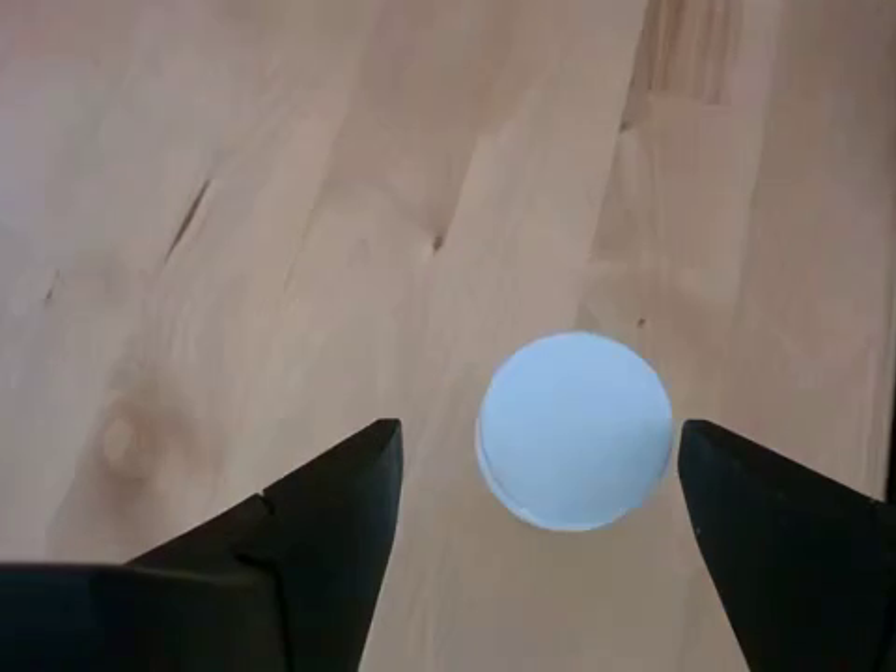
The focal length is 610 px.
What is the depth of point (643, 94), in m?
0.220
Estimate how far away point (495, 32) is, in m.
0.230
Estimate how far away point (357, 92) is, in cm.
22.5
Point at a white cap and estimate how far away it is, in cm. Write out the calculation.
Position in the image: (572, 426)
Edges: (574, 333), (574, 529)
Size in pixels = 529 - 333 = 196 px
Actual size ≈ 3.8 cm
Depth = focal length × actual size / size in pixels = 610 × 3.8 / 196 = 11.8 cm
